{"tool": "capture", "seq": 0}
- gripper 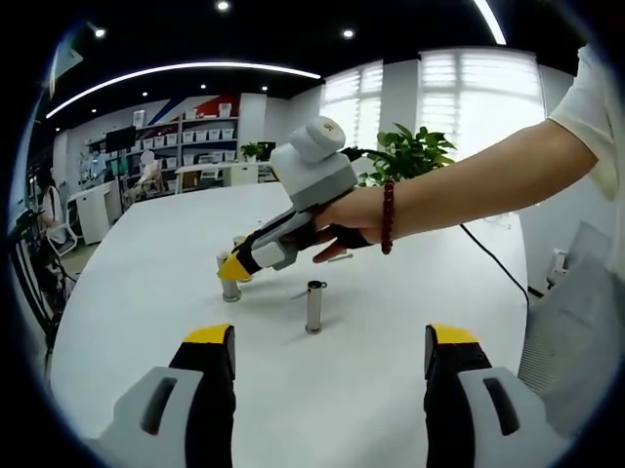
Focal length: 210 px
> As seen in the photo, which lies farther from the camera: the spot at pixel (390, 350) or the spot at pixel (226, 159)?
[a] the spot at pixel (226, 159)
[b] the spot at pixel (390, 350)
[a] the spot at pixel (226, 159)
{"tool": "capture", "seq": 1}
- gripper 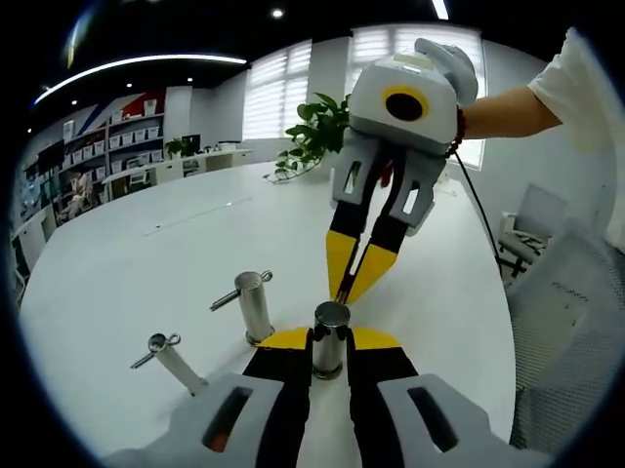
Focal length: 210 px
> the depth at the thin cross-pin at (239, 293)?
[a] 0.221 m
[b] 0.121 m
[b] 0.121 m
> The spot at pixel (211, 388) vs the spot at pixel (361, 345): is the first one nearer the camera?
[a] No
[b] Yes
[b] Yes
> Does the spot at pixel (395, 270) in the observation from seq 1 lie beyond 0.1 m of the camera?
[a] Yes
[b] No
[a] Yes
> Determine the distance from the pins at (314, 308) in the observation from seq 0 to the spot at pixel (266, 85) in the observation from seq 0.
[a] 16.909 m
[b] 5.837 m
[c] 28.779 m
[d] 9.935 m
[b] 5.837 m
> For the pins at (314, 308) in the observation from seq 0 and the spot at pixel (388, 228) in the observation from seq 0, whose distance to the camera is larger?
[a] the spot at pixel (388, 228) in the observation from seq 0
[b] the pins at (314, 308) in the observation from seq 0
[b] the pins at (314, 308) in the observation from seq 0
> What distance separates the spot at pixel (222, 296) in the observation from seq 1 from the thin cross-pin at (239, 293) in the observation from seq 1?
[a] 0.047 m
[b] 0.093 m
[b] 0.093 m
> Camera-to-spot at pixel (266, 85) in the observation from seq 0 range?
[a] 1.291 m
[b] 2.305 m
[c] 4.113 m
[c] 4.113 m
